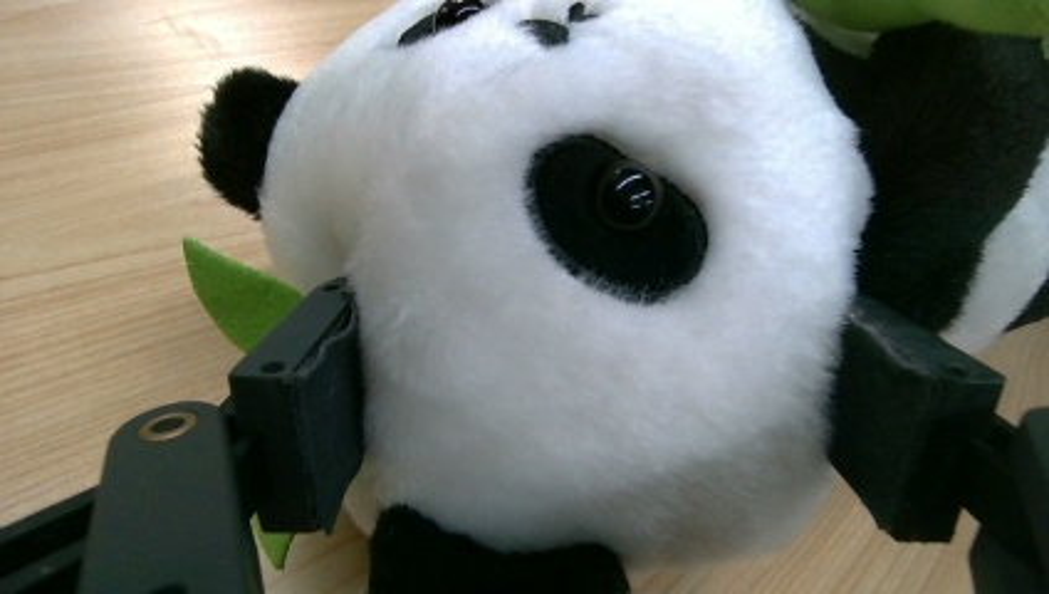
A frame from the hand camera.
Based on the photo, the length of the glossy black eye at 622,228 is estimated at 1 inch.
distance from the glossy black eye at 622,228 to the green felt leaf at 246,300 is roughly 3 inches
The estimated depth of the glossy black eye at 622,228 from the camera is 3 inches.
